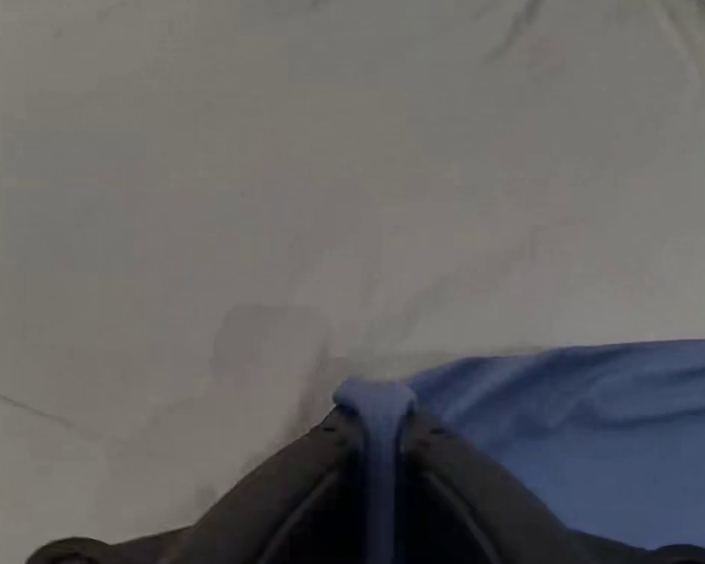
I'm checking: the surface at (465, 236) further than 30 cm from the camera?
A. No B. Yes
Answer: A.
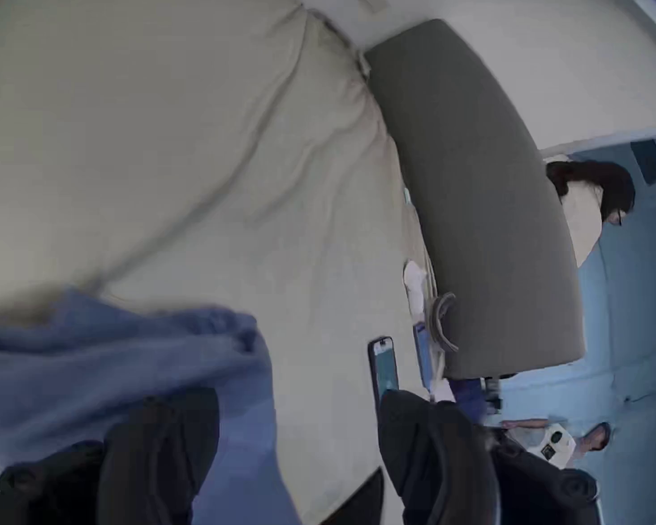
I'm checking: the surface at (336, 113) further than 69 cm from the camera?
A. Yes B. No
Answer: B.
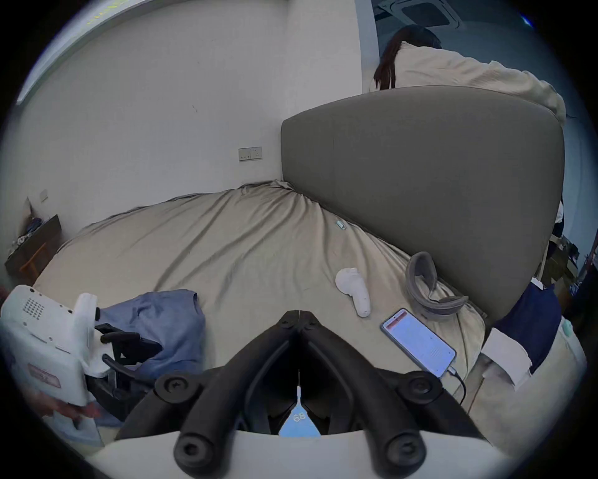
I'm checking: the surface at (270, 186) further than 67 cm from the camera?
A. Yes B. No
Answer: A.
